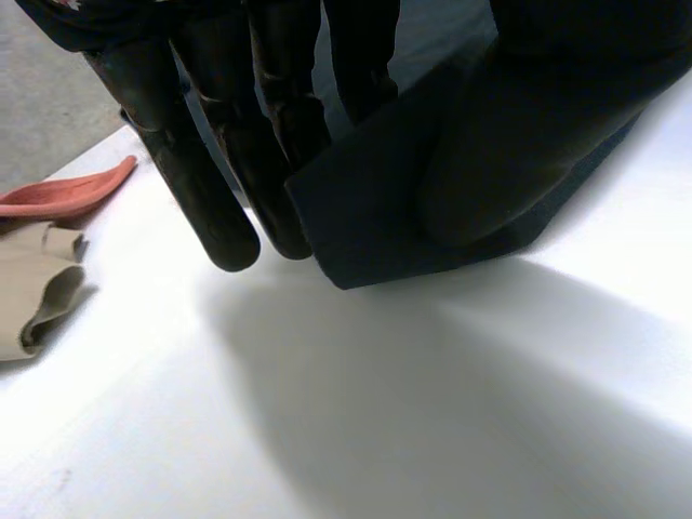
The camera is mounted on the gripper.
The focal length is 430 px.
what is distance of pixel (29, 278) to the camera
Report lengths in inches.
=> That's 7.9 inches.
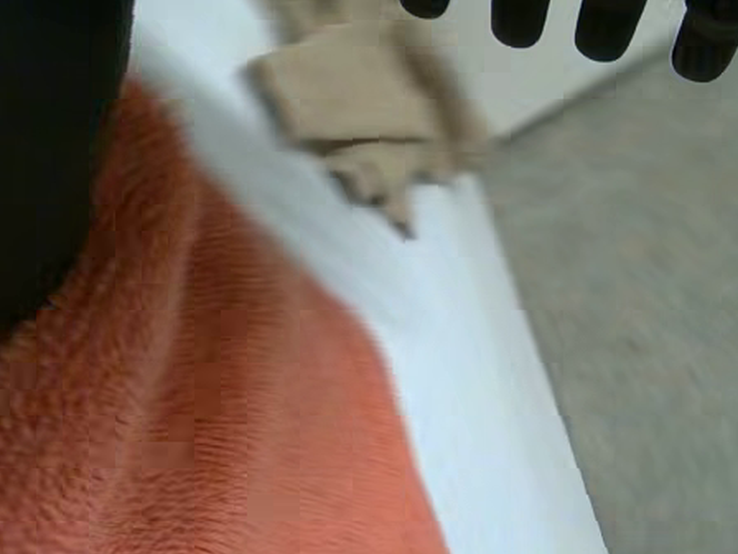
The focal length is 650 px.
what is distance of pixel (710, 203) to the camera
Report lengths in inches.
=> That's 27.6 inches.
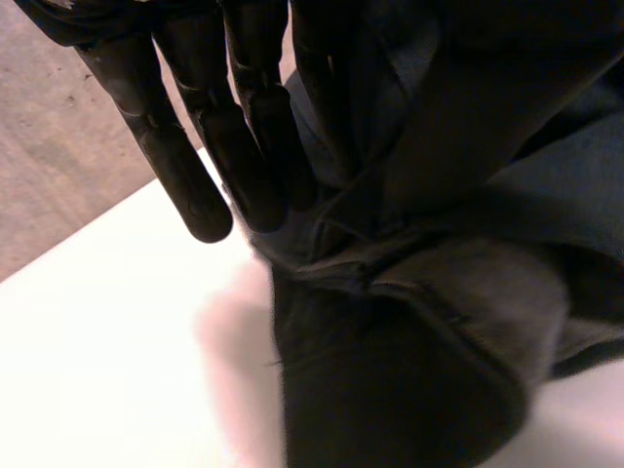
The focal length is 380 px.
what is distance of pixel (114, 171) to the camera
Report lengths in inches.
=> That's 22.6 inches.
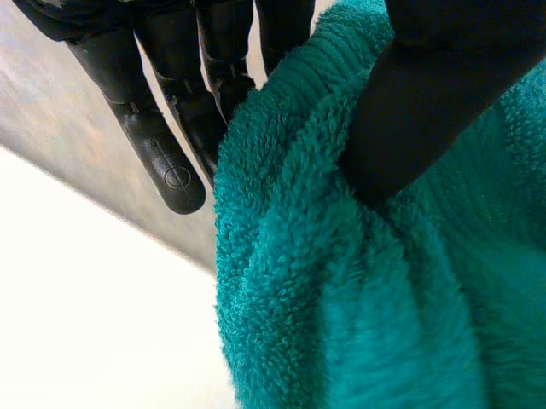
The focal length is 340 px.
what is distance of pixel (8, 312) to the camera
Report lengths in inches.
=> That's 17.7 inches.
